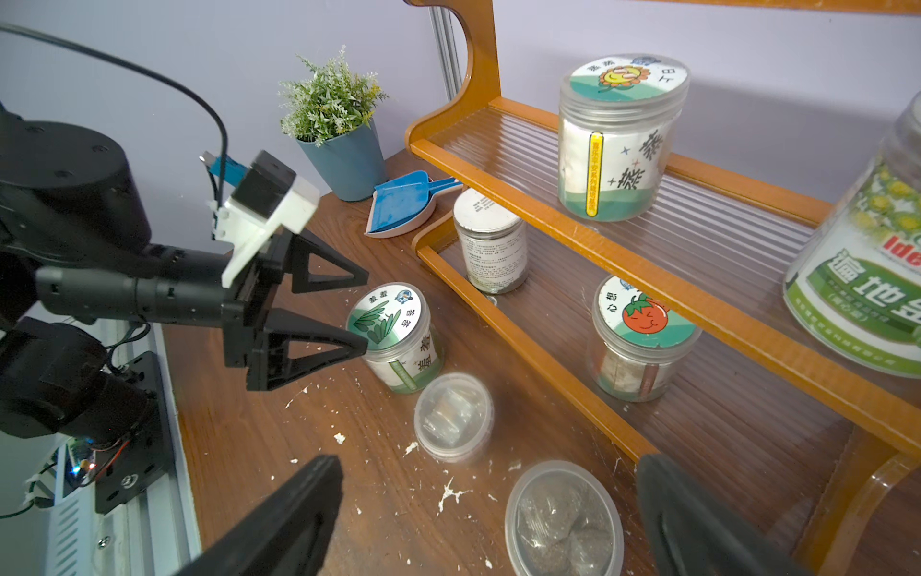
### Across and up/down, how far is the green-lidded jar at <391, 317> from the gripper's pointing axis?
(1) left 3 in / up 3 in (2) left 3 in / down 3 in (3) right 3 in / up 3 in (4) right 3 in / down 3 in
(2)

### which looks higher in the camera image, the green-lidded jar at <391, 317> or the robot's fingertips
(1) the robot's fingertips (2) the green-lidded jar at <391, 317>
(2)

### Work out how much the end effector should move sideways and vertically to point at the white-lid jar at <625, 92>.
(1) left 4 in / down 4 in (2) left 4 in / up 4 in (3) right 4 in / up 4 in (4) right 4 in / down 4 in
(3)

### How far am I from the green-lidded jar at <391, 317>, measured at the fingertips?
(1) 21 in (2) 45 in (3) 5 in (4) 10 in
(4)

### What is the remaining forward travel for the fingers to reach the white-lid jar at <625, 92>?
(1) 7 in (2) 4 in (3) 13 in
(1)

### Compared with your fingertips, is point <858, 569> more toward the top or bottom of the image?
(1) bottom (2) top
(1)

